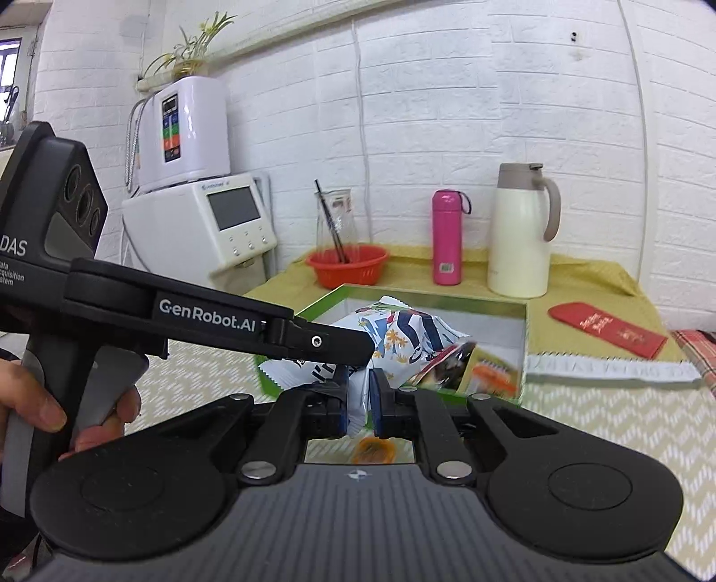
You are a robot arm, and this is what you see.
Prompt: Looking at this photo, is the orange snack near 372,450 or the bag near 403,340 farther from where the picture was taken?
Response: The orange snack.

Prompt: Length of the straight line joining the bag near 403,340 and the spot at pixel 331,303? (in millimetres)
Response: Approximately 336 millimetres.

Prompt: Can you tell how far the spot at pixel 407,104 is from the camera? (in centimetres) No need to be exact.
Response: Approximately 67 centimetres.

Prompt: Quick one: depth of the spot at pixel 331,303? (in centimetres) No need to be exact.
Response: Approximately 49 centimetres.

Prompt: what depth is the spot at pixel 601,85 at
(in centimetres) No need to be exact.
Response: Approximately 47 centimetres.

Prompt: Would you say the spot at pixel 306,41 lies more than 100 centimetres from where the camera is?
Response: No.

